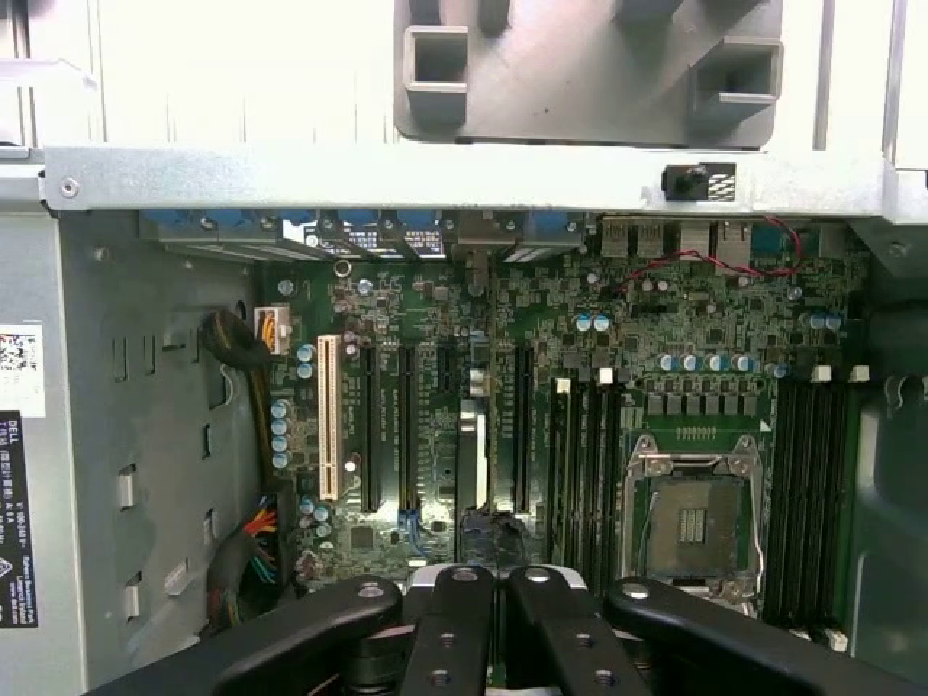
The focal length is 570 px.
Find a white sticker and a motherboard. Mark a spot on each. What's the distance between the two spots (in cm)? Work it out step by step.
White sticker: pixel (23, 366), depth ≈ 15.7 cm
Motherboard: pixel (595, 405), depth ≈ 30.6 cm
Gap across the image ≈ 19.5 cm
Depth gap = 30.6 − 15.7 = 14.9 cm
Straight-line distance = √(gap across the image² + depth gap²) = √(19.5² + 14.9²) = 24.5 cm
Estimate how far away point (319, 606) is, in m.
0.09
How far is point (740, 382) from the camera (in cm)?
30.7
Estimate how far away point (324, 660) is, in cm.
9.0
